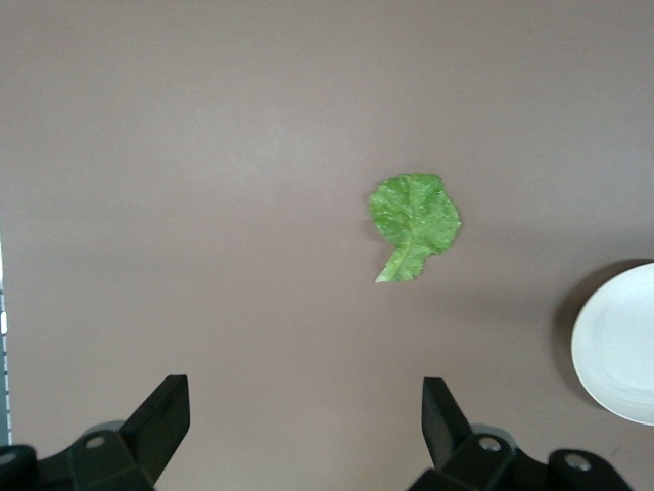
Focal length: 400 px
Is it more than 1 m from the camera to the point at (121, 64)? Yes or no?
no

